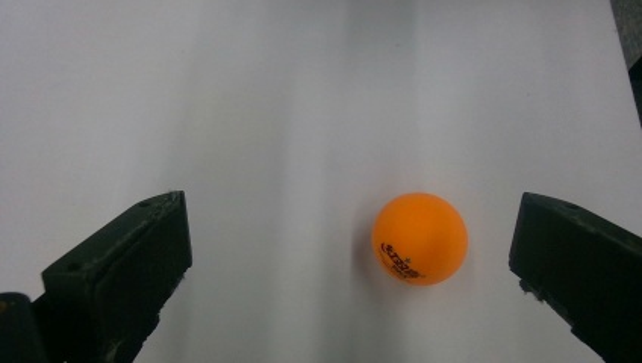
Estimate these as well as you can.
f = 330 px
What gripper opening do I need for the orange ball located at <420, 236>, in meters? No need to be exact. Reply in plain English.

To grasp the orange ball located at <420, 236>, the gripper must open about 0.04 m.

